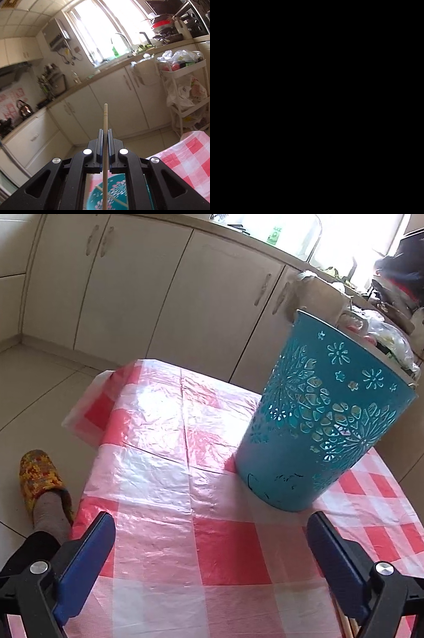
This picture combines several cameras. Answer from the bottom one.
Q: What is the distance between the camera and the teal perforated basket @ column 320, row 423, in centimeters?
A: Roughly 18.1 centimeters.
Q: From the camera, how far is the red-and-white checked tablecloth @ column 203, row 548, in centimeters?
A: 16.5 centimeters.
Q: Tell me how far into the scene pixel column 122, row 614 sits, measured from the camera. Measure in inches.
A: That's 4.1 inches.
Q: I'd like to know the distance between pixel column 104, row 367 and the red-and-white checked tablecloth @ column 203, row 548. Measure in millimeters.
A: Somewhere around 1143 millimeters.
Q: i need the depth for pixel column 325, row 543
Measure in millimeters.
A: I'd say 92 millimeters.
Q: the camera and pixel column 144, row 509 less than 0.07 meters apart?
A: No.
